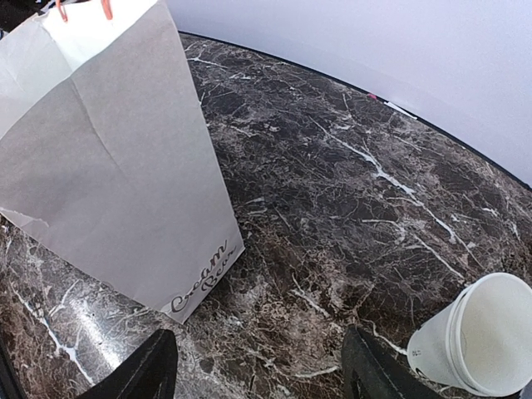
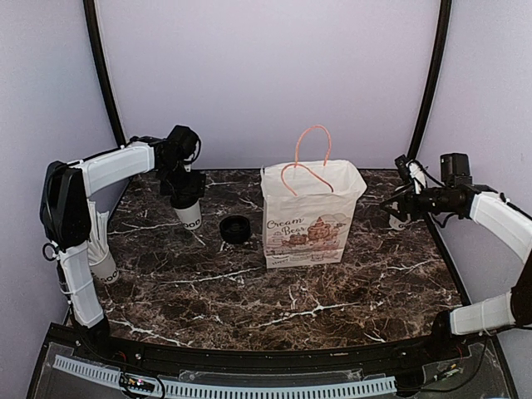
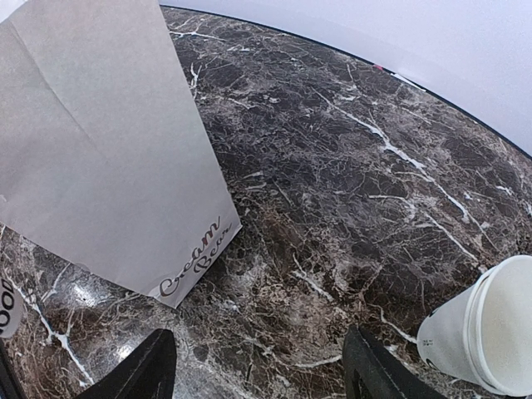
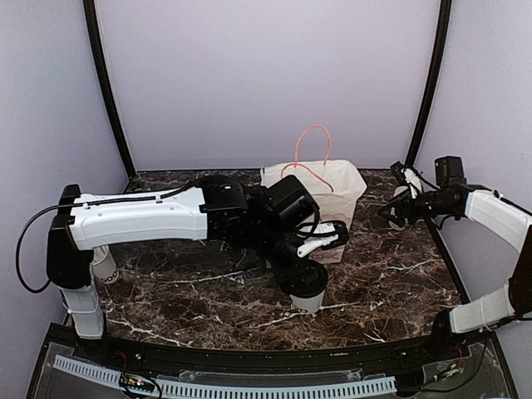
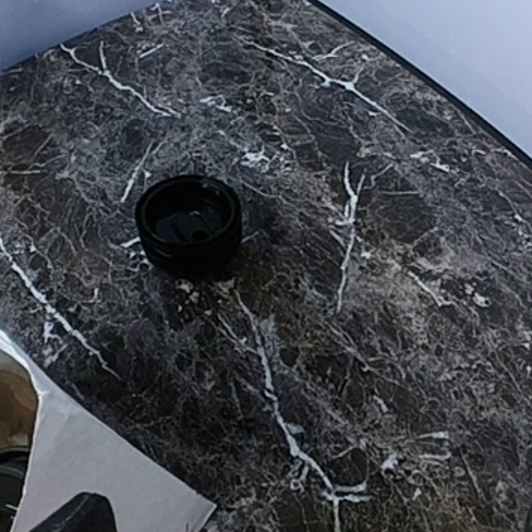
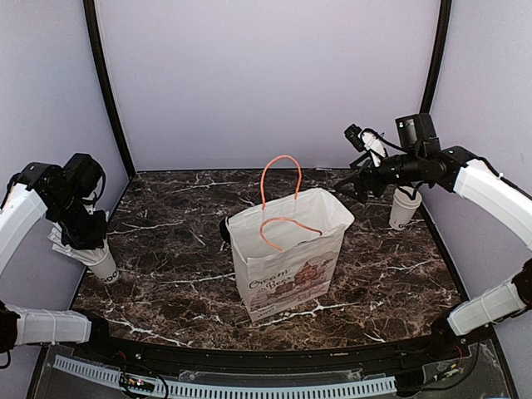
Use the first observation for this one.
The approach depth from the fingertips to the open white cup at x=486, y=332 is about two centimetres.
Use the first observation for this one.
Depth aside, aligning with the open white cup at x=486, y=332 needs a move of fifteen centimetres to the right and five centimetres down.
